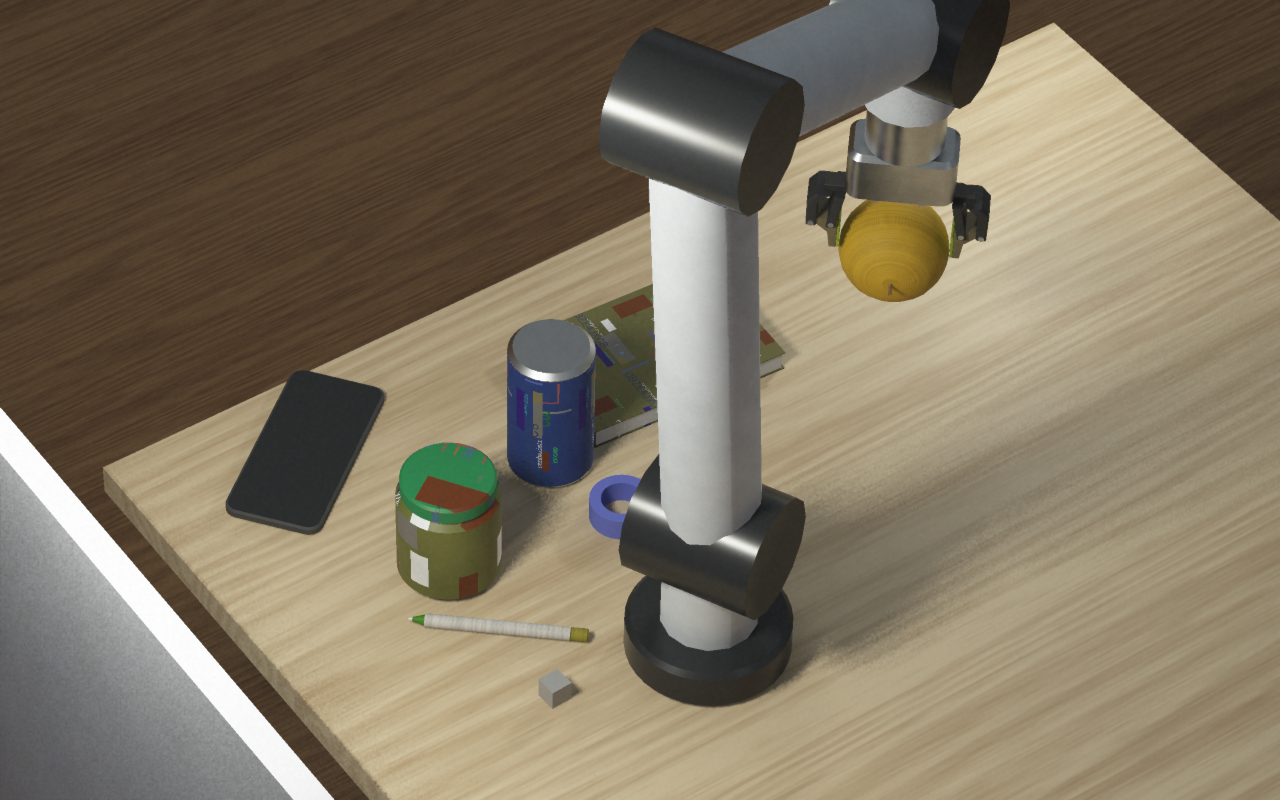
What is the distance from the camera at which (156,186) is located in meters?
5.060

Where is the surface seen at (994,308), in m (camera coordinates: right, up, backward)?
(0.279, 0.072, -3.945)

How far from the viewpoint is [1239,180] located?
200.69 inches

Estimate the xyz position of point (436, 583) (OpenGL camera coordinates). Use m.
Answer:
(-0.150, -0.135, -3.696)

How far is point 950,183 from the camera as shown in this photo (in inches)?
144.16

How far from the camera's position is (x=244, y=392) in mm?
4857

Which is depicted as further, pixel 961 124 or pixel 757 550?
pixel 961 124

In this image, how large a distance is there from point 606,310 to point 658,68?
68.8cm

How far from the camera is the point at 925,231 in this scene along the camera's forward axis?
3.722 metres

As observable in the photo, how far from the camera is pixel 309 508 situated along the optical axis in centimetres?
376.7

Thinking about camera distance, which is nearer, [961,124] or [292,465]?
[292,465]

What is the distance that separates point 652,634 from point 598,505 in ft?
0.493

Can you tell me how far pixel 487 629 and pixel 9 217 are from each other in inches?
58.19

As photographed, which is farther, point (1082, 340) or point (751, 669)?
point (1082, 340)

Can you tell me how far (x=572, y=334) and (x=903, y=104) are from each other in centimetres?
32.9

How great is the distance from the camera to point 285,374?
4.875 meters

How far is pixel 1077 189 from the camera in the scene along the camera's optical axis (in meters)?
4.044
